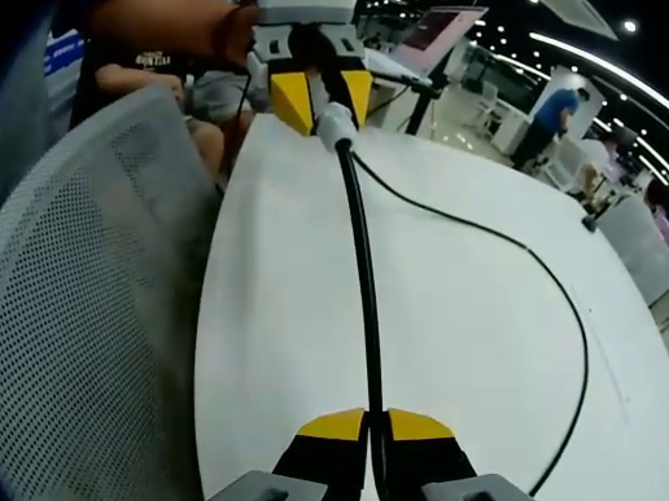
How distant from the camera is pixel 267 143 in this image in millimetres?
444

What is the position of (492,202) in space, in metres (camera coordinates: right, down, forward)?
(0.316, -0.105, 0.490)

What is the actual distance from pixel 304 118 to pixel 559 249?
59.5cm

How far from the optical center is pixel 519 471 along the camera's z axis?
0.491 ft

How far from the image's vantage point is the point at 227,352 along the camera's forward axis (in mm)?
200

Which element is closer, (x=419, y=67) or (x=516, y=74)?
(x=419, y=67)

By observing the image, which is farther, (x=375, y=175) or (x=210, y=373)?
(x=375, y=175)

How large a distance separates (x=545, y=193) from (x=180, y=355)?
0.986m

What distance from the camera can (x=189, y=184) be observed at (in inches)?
11.12

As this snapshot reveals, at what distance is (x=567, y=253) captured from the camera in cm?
45.4

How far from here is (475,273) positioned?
1.070ft

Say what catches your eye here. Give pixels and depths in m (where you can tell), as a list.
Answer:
- cable [366, 307]
- gland [337, 119]: 0.133 m

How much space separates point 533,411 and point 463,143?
12.285ft

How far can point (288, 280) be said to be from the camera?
10.31 inches

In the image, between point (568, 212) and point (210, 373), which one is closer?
point (210, 373)

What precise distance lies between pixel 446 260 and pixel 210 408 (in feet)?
1.008

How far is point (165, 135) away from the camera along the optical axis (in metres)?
0.235

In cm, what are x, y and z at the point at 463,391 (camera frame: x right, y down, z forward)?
(11.8, 13.0, 21.0)
